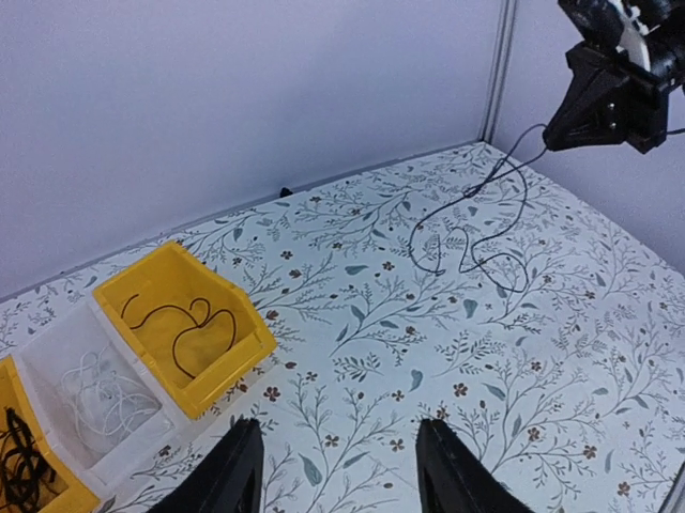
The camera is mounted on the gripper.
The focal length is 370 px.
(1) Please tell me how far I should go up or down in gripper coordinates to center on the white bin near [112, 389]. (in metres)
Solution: The gripper should go 0.193 metres down.
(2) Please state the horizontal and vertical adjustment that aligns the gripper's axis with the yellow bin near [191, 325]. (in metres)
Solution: Move 0.179 metres left and 0.168 metres down.
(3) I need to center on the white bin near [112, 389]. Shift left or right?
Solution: Left for the white bin near [112, 389].
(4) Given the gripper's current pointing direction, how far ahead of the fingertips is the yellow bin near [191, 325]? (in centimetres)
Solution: That'd be 26.6 centimetres.
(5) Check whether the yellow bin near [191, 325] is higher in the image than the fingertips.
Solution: Yes.
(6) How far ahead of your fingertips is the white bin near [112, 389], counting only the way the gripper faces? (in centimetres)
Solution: Estimated 17.0 centimetres.
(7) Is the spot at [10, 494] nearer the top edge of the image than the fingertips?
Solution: No.
